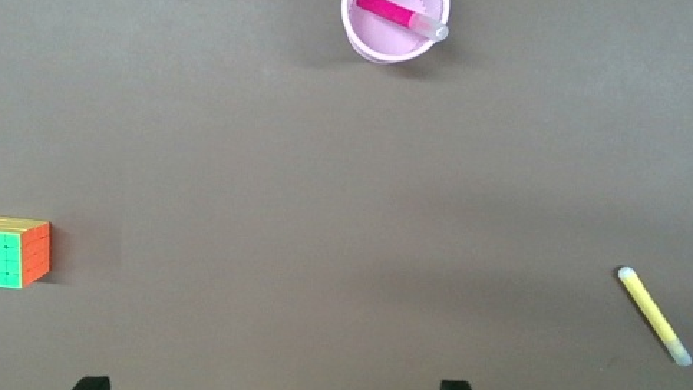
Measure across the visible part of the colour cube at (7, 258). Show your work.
True size ≈ 7.8 cm
Edges: (7, 217), (7, 287)
Apparent size = 287 - 217 = 70 px
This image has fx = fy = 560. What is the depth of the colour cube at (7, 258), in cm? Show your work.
Distance = focal length × true size / apparent size = 560 × 7.8 / 70 = 62.4 cm
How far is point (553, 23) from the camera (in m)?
0.552
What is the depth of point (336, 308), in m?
0.621
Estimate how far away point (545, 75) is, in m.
0.562
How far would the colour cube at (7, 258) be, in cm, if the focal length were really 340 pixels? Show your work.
Distance = focal length × true size / apparent size = 340 × 7.8 / 70 = 37.9 cm
